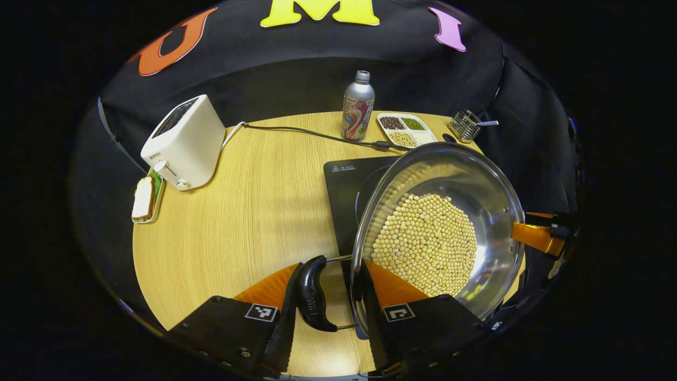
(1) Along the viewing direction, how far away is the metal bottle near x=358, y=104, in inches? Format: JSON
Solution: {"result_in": 10.0}
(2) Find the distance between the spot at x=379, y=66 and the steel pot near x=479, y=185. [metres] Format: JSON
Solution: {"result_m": 0.417}
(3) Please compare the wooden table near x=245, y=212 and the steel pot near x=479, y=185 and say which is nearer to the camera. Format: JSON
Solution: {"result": "steel pot"}
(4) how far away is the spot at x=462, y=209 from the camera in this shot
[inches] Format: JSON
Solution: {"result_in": 7.9}
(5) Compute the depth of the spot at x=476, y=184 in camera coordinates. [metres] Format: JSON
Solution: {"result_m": 0.179}
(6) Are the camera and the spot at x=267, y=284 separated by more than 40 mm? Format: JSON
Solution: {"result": true}
